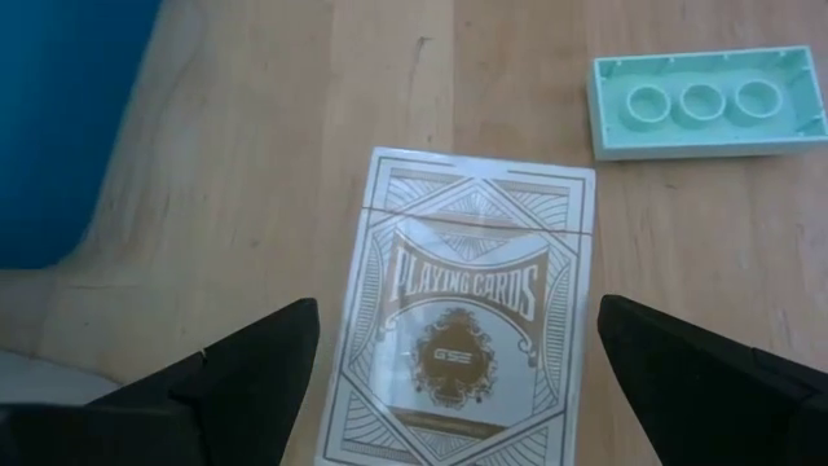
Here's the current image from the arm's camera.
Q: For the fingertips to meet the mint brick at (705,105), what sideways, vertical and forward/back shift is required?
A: The fingertips need to go 8.0 centimetres to the right, 5.0 centimetres up and 3.9 centimetres forward.
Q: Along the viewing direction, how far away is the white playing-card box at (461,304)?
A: Approximately 13.1 centimetres.
